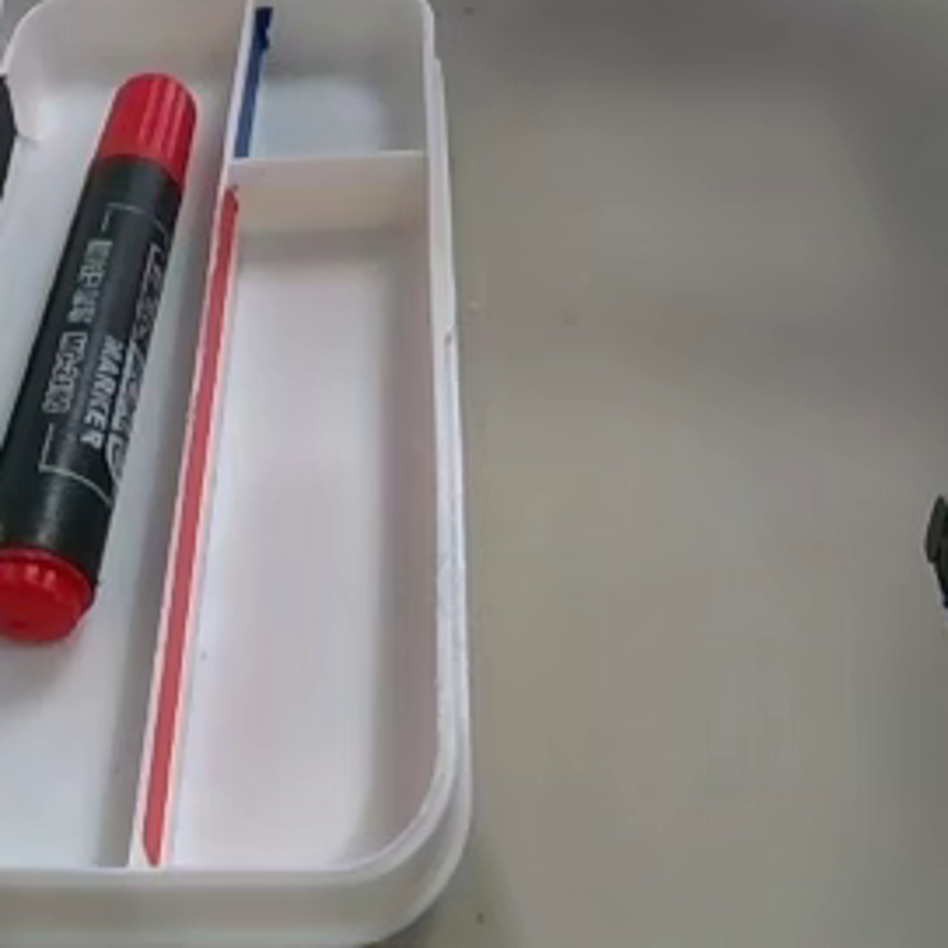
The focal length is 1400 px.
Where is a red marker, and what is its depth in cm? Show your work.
Location: (75, 362)
Endpoints: (36, 346), (145, 370)
Span in pixels = √((145 − 36)² + (370 − 346)²) = 112 px
True span ≈ 1.5 cm
Depth = focal length × true span ÷ span in pixels = 1400 × 1.5 ÷ 112 = 18.8 cm
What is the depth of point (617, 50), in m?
0.25
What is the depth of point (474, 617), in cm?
17.4
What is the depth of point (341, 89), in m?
0.24
